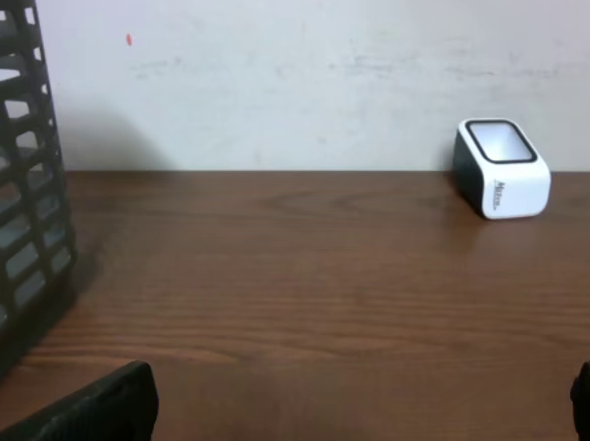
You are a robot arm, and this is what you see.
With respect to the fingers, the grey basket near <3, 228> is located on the left.
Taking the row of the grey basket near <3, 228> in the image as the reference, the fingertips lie below it.
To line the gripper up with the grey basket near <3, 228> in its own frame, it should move 22.1 centimeters left and 4.0 centimeters down.
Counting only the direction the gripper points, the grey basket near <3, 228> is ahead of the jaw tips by 16.7 centimeters.
